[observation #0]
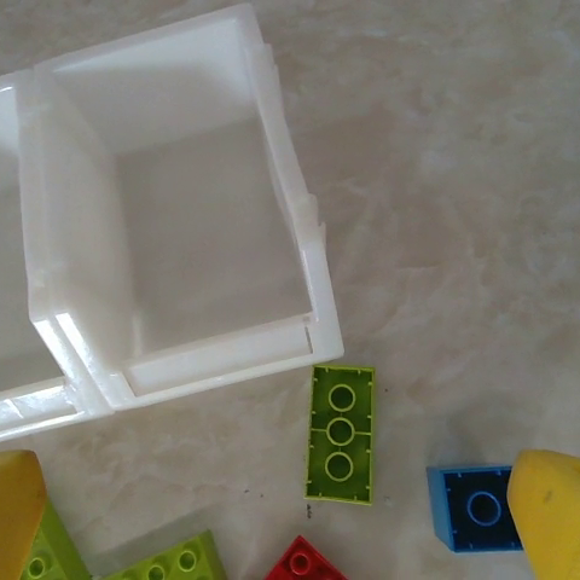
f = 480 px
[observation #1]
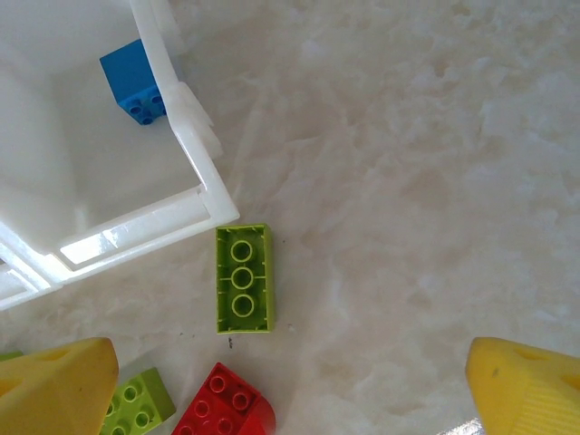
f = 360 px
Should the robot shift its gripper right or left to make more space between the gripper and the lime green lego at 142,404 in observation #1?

Right.

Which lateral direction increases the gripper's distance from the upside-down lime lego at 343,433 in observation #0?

Left.

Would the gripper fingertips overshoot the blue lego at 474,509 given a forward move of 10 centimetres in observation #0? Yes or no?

Yes.

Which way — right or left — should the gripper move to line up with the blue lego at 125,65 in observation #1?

Left.

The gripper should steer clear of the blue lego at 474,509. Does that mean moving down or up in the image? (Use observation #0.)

Up.

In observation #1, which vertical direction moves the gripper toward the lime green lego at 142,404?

Down.

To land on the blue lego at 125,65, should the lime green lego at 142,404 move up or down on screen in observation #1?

Up.

